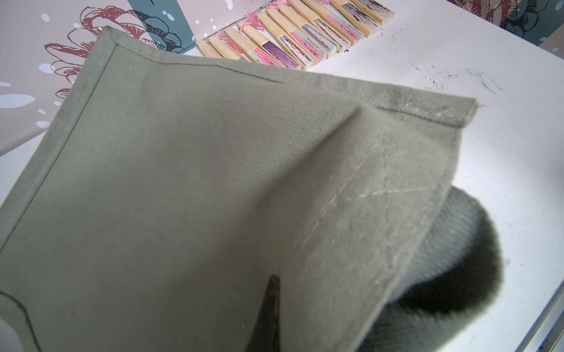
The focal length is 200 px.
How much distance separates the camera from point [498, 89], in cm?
36.7 centimeters
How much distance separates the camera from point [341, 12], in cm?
46.6 centimeters
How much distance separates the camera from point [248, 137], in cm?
12.3 centimeters
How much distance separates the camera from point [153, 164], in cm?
15.3 centimeters
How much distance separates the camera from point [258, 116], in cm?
12.1 centimeters
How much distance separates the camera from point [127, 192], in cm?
15.1 centimeters
